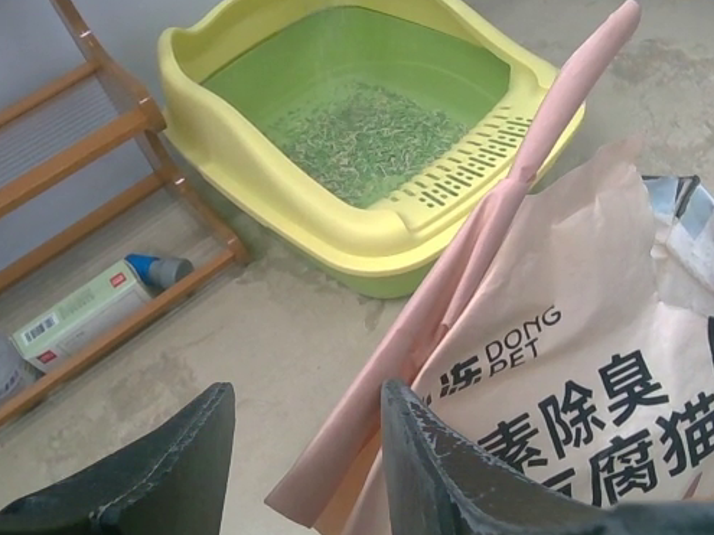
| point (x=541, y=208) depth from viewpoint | 0.18m |
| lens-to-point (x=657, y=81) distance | 0.60m |
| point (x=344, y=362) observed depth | 0.46m |
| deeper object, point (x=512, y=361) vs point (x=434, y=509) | point (x=512, y=361) |
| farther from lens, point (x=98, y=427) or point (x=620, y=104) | point (x=620, y=104) |
